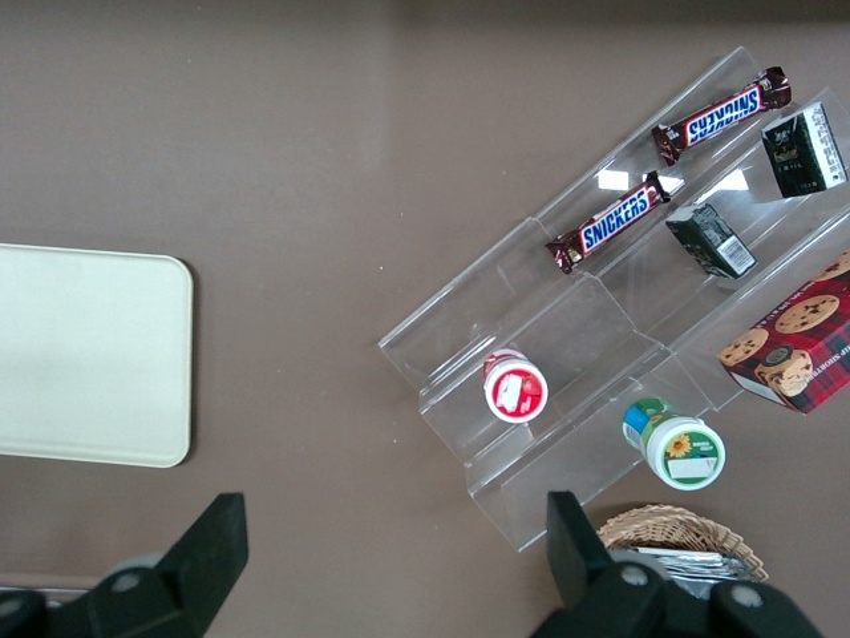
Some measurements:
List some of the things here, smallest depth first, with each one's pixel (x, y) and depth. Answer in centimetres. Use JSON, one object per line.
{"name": "white green-labeled jar", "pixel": [683, 451], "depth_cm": 37.0}
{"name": "white red-labeled jar", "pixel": [515, 390], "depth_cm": 40.7}
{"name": "chocolate candy bar", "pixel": [699, 229], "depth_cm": 48.2}
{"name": "chocolate candy bar", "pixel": [571, 247], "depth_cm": 52.2}
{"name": "round wicker basket", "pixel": [650, 525], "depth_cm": 59.6}

